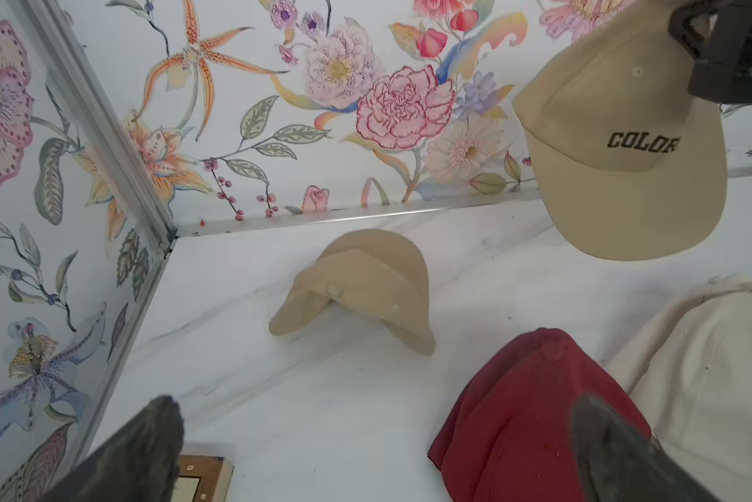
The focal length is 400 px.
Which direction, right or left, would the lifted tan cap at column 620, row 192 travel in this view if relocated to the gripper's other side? left
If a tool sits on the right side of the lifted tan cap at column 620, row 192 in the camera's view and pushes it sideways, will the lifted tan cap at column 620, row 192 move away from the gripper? no
